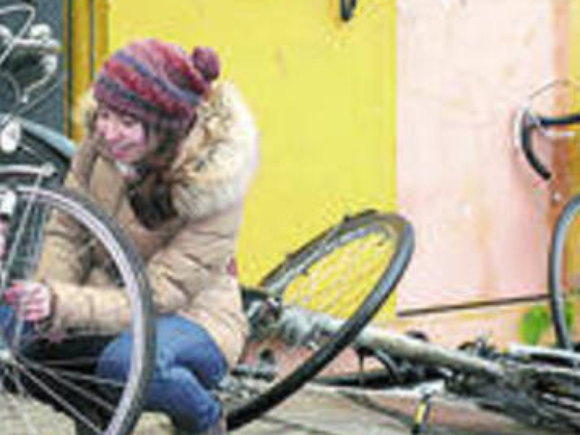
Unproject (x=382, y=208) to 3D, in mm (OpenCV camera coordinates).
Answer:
(322, -31, 8071)

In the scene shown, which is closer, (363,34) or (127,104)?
(127,104)

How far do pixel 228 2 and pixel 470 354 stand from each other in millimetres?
1390

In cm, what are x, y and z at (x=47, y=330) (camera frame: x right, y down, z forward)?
(-57, 26, 542)

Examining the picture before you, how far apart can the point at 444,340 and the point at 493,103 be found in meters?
0.87

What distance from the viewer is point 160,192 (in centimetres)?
566

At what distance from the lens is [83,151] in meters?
5.85

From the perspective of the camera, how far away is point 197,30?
24.5ft

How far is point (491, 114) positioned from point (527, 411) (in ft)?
4.68

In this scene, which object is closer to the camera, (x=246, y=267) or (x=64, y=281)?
(x=64, y=281)

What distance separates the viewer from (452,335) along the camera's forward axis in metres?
8.34

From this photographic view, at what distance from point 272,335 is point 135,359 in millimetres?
1459

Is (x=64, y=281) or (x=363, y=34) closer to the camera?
(x=64, y=281)

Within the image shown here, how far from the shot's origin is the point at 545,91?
8.54m

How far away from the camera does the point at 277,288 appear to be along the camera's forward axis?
709 cm

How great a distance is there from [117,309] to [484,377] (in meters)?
2.17

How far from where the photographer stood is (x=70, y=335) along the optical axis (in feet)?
17.8

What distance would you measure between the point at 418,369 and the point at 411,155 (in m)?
1.07

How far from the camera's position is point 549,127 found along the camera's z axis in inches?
335

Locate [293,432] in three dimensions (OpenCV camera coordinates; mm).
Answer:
(9, 614, 6661)

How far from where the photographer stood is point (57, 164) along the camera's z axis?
667 cm
